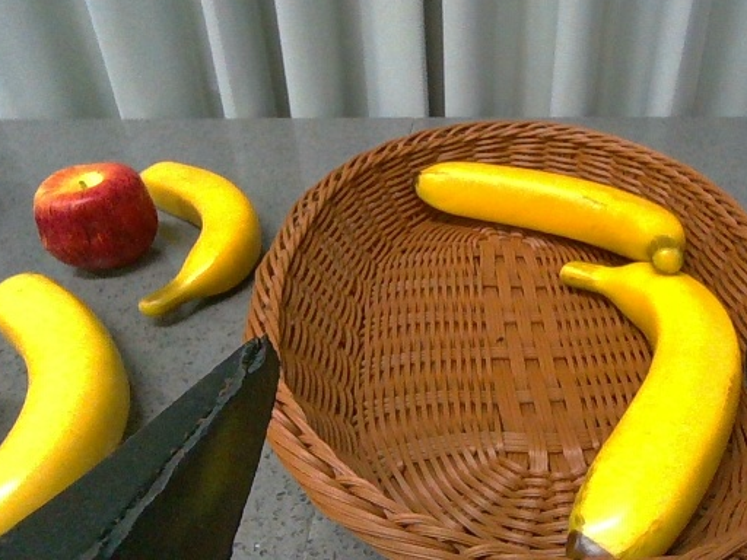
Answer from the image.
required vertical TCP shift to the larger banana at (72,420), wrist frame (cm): 11.9 down
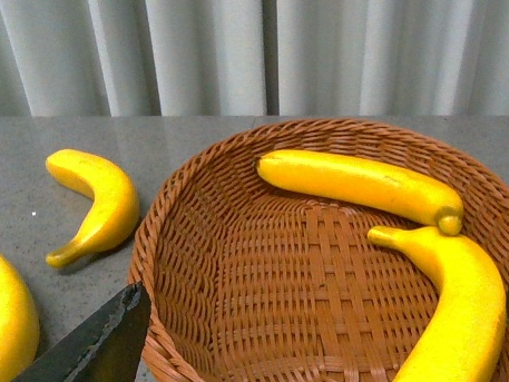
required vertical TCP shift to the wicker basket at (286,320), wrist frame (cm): 14.6 down
